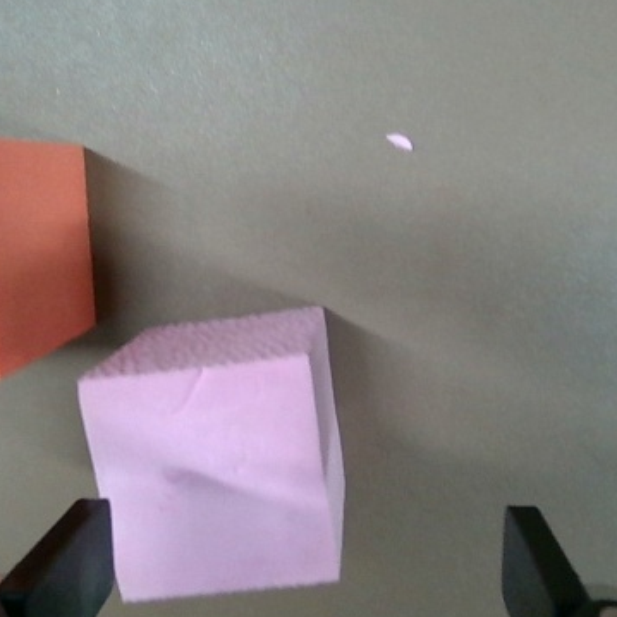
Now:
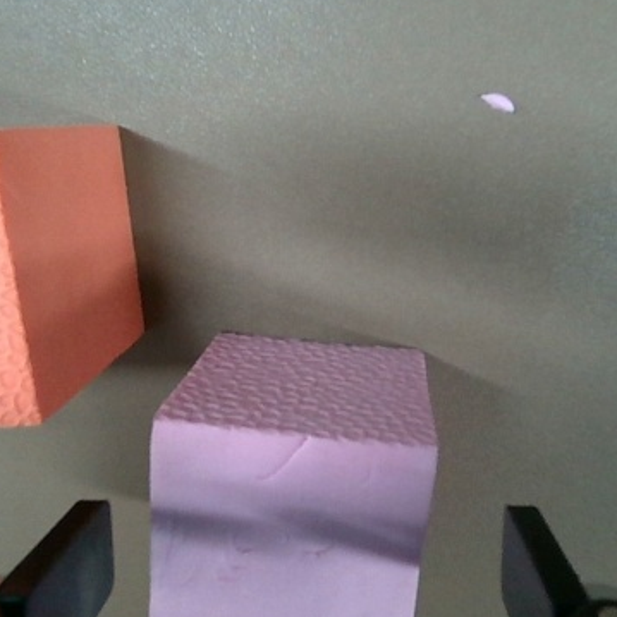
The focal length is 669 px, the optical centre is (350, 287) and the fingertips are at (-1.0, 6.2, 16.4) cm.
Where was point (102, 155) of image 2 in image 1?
[67, 167]
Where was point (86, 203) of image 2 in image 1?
[51, 205]
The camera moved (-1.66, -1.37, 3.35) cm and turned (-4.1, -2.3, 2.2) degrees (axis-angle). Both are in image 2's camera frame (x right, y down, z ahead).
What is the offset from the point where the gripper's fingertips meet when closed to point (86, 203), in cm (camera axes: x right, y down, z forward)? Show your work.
In image 1: (51, 205)
Lens distortion: small
Without the rotation = (51, 205) rotated by (4.1, 2.3, -2.2) degrees = (76, 169)
Shift in y = 169 - 203 = -34 px
Pixels from centre = 169 - 287 = -118 px
Depth = (focal length * move down - pixels from centre * move ahead) / shift = (669 * (-1.37) - (-118) * 3.35) / (-34) = (-916.53 - (-395.3)) / (-34) = -521.23 / (-34) = 15.3 cm
Right of the camera = (x - centre x) * depth / focal length = (86 - 350) * 15.3 / 669 = -6.0 cm
Down from the camera = (y - centre y) * depth / focal length = (203 - 287) * 15.3 / 669 = -1.9 cm
Offset = (right, down, depth) - fingertips = (-6.0, -1.9, 15.3) - (-1.0, 6.2, 16.4) = (-5.0, -8.1, -1.1) cm
Would the fingertips close on that exact spot? no
